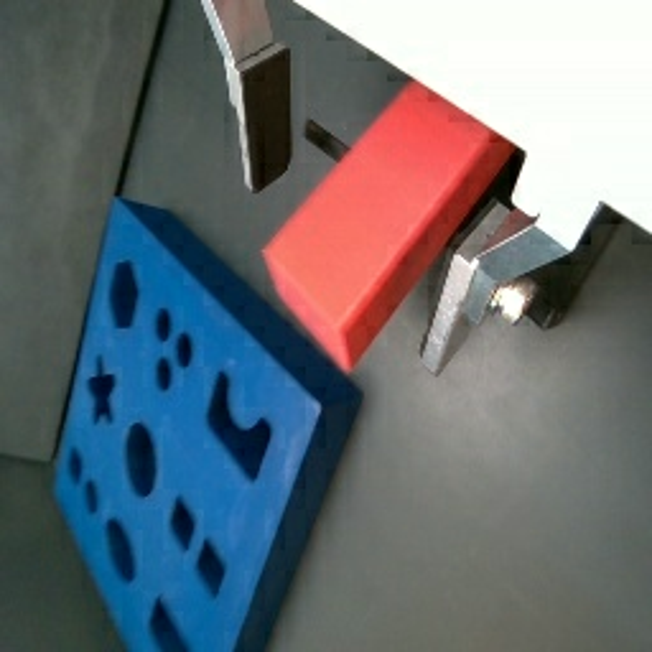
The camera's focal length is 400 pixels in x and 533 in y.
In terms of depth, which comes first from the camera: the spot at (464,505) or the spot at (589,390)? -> The spot at (589,390) is closer.
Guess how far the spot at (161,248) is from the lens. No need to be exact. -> Around 29cm.
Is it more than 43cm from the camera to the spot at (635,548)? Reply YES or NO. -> NO
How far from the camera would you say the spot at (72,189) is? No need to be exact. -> Depth: 39cm.
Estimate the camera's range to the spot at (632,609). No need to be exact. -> It's about 18cm away.
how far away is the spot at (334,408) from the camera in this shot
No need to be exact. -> It's about 23cm away.
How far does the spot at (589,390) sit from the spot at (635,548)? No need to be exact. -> Best guess: 6cm.
